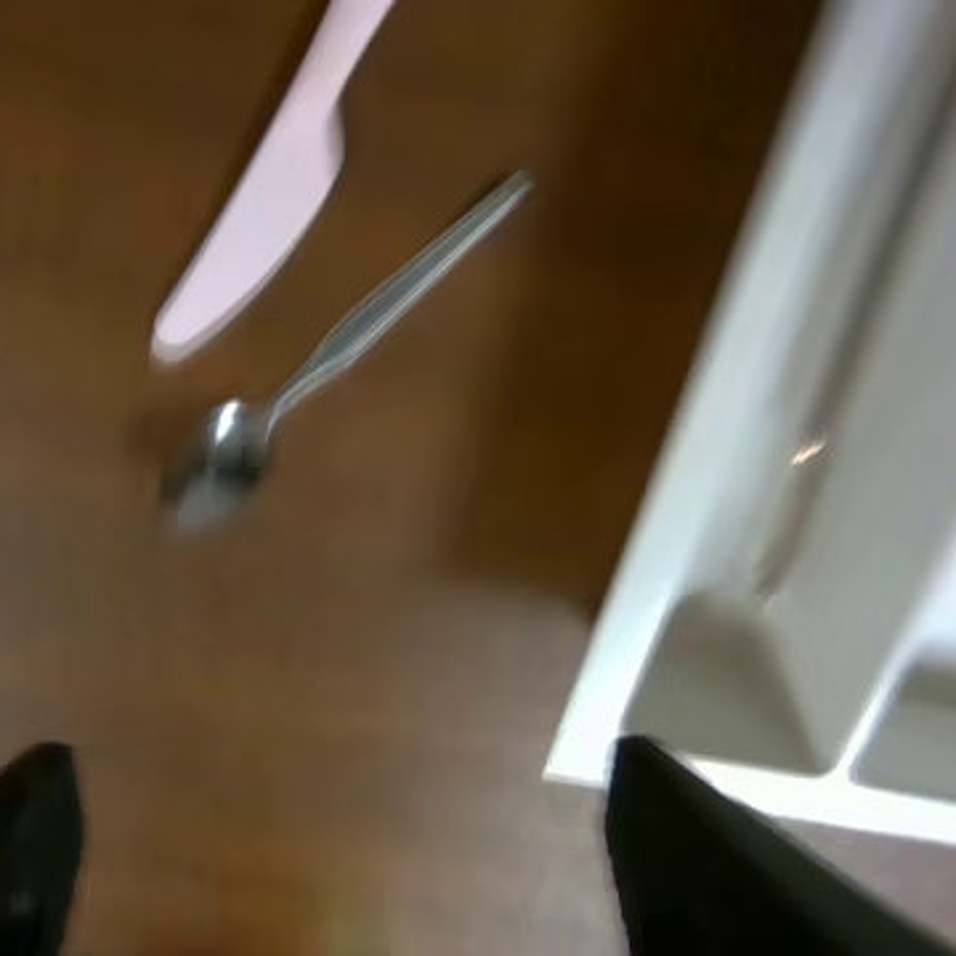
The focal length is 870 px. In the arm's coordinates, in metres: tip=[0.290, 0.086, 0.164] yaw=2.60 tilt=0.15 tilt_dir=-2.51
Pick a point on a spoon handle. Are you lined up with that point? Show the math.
Spoon handle: pixel (362, 327)
Spot straight below the gripper: (315, 411)
Offset right in the picture ≈ 0.014 m
Offset up in the picture ≈ 0.025 m
Picture right, in the arm's axes = (cos(yaw), sin(yaw)) = (cos(2.60), sin(2.60)) = (-0.857, 0.516)
Picture up, in the arm's axes = (-sin(yaw), cos(yaw)) = (-0.516, -0.857)
Move = offset right × picture right + offset up × picture up = 0.014 × (-0.857, 0.516) + 0.025 × (-0.516, -0.857) = (-0.025, -0.014) m
New position = tip + move = (0.290, 0.086) + (-0.025, -0.014) = (0.265, 0.072) m
Length of the move = √((-0.025)² + (-0.014)²) = 0.029 m
Lined up (within 0.02 m)? 0.029 ≥ 0.02, so no
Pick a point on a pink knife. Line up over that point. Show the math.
Pink knife: pixel (280, 195)
Spot straight below the gripper: (315, 411)
Offset right in the picture ≈ -0.010 m
Offset up in the picture ≈ 0.063 m
Picture right, in the arm's axes = (cos(yaw), sin(yaw)) = (cos(2.60), sin(2.60)) = (-0.857, 0.516)
Picture up, in the arm's axes = (-sin(yaw), cos(yaw)) = (-0.516, -0.857)
Move = offset right × picture right + offset up × picture up = -0.010 × (-0.857, 0.516) + 0.063 × (-0.516, -0.857) = (-0.024, -0.059) m
New position = tip + move = (0.290, 0.086) + (-0.024, -0.059) = (0.266, 0.027) m
Length of the move = √((-0.024)² + (-0.059)²) = 0.064 m
Lined up already (within 0.02 m)? 0.064 ≥ 0.02, so no
